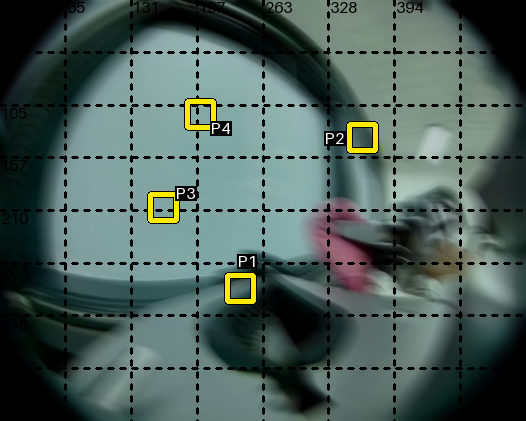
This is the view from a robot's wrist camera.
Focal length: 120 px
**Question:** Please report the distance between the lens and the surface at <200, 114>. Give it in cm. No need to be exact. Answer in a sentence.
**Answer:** The distance between the lens and the surface at <200, 114> is 19 centimetres.

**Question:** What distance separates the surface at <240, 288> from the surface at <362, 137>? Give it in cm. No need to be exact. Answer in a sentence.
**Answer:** From the surface at <240, 288> to the surface at <362, 137> it is 208 centimetres.

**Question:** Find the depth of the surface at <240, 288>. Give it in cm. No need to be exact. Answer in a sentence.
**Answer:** The camera is separated from the surface at <240, 288> by 9 centimetres.

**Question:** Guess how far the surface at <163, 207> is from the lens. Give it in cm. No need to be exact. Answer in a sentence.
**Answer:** As far as I can tell, the surface at <163, 207> is 17 centimetres from the camera.

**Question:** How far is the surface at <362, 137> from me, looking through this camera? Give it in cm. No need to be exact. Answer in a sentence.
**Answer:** The z-distance from the camera to the surface at <362, 137> is 128 centimetres.

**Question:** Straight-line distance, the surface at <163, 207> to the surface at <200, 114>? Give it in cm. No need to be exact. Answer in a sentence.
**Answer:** The distance separating the surface at <163, 207> and the surface at <200, 114> is roughly 19 centimetres.

